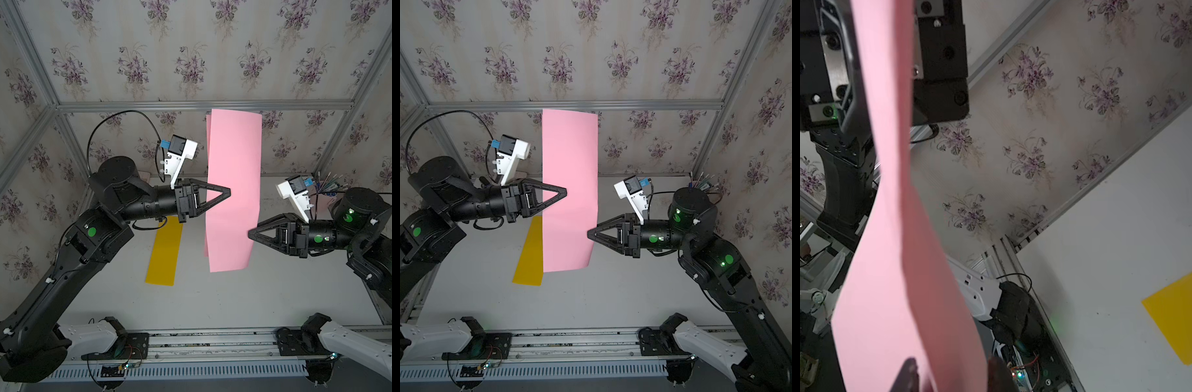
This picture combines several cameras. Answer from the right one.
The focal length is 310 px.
Q: Need the farther of pixel <996, 264> and pixel <857, 218> from the camera.
A: pixel <996, 264>
Q: Give the depth of pixel <1182, 294> relative to the camera. I need it in centimeters. Round it.
A: 54
Q: In this picture, how far from the camera is pixel <1152, 332>, in centimeters? Round it.
A: 53
Q: What's the camera's distance to pixel <1157, 195>, in centimeters? Round it.
A: 69
Q: Is distance camera to pixel <1020, 17> smaller than 30 centimetres? Answer yes or no.
A: no
